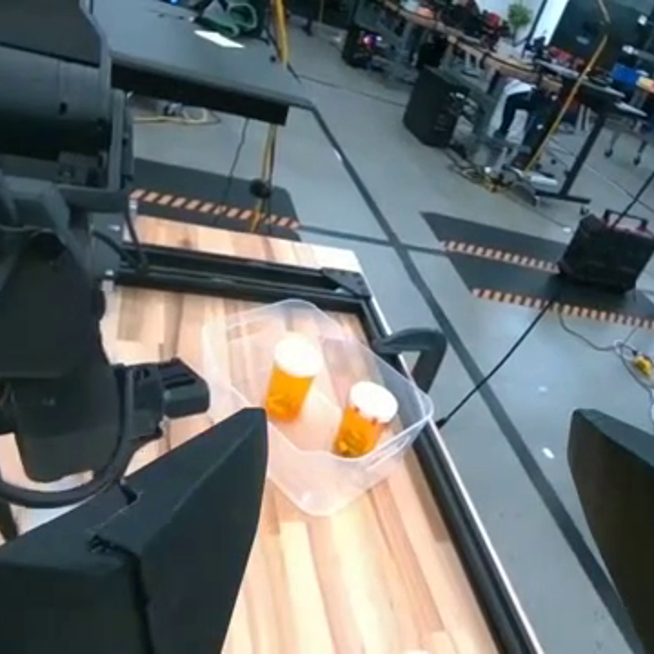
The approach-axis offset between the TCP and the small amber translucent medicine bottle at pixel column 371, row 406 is 0.379 meters.
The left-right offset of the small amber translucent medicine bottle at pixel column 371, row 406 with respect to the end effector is 0.010 meters to the left.
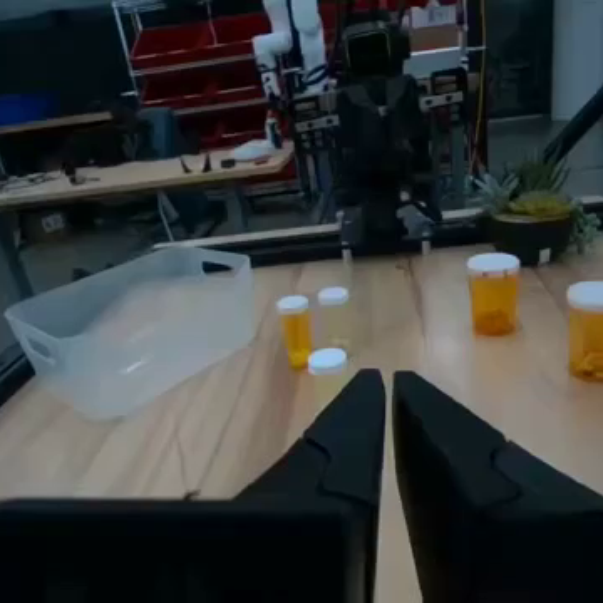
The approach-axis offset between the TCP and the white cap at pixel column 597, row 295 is 0.281 meters.
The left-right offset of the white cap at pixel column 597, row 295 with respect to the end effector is 0.174 meters to the right.
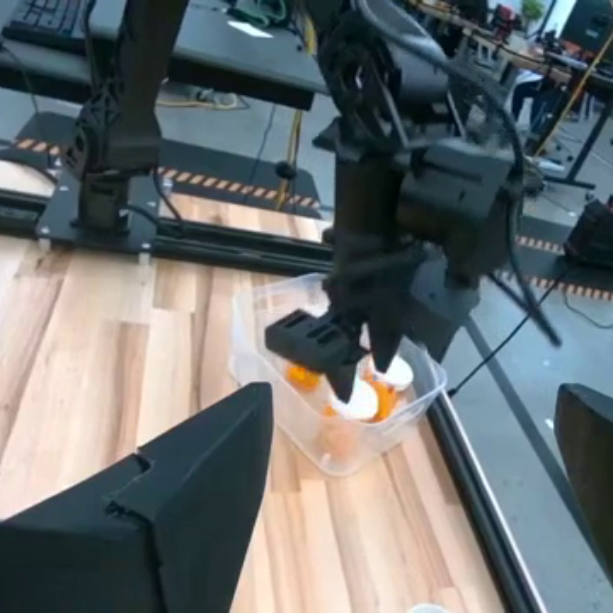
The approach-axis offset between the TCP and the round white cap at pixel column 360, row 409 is 0.327 meters.
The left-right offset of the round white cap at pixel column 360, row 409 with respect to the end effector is 0.019 meters to the left.
